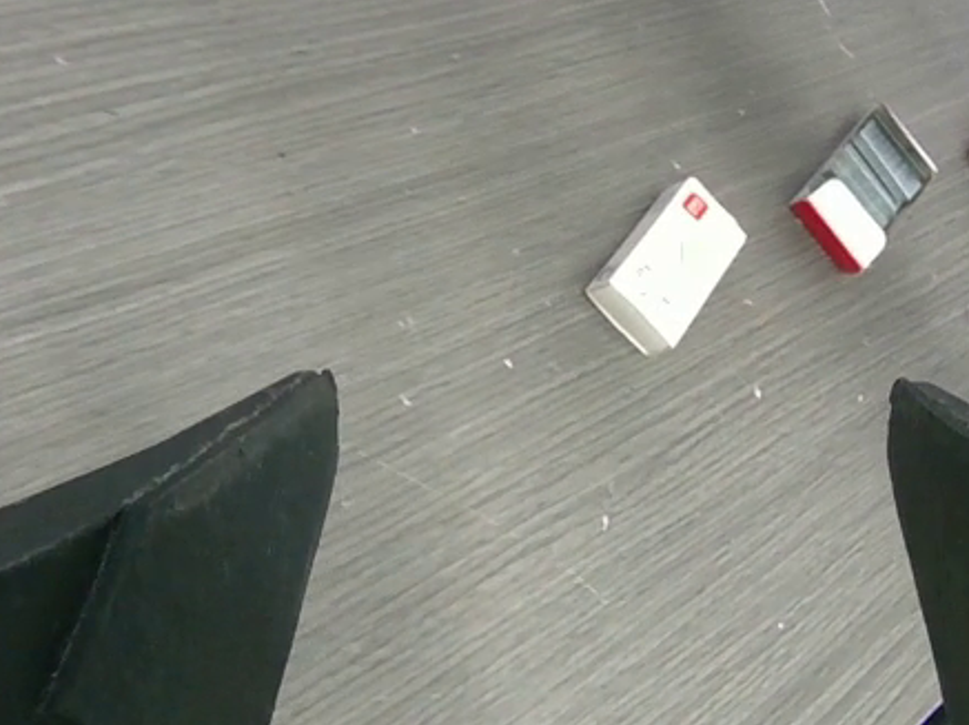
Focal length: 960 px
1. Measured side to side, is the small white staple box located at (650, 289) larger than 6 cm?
No
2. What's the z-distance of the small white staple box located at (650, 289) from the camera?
The camera is 306 mm from the small white staple box located at (650, 289).
